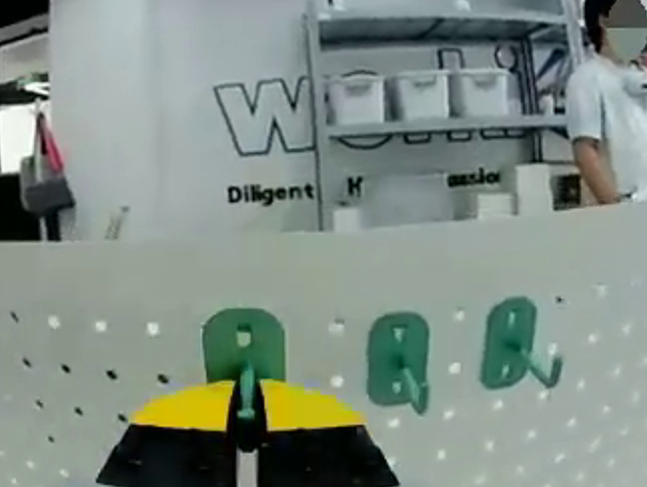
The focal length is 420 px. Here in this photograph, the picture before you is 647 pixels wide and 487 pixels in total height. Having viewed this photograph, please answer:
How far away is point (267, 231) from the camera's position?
2.594 meters

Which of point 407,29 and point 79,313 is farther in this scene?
point 407,29

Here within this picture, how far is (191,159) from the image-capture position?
2477 millimetres

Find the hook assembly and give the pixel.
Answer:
[245,351]

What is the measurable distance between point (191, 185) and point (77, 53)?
3.692ft

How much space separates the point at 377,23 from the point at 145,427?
221.8cm

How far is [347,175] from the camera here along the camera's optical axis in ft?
8.193

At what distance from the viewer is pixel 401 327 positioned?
0.171 m

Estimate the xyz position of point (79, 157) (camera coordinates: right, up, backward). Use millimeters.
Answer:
(-1458, 494, -2200)

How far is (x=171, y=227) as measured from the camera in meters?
2.515

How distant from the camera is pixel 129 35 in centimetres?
208.0

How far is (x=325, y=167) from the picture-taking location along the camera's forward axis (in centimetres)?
205.2

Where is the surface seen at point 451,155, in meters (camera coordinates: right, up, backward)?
(0.808, 0.520, -2.513)

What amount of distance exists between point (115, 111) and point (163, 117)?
330 mm

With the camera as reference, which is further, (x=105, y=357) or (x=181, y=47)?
(x=181, y=47)

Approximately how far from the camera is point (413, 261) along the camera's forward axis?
0.166m

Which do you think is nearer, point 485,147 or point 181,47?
point 181,47

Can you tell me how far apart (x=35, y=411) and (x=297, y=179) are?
7.938 feet
